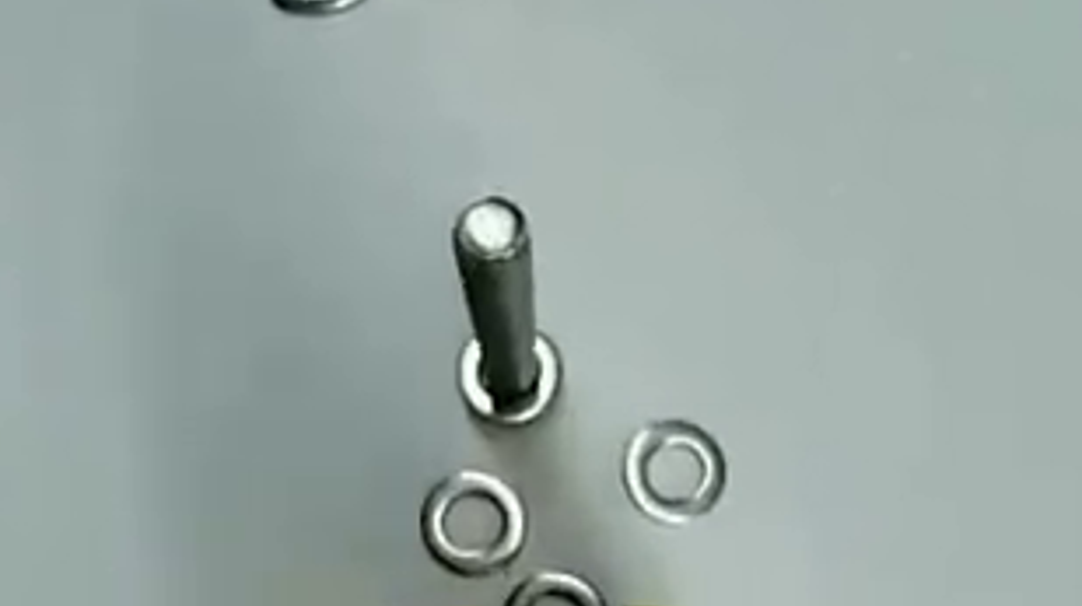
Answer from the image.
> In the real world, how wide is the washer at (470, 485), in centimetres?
2.0 centimetres
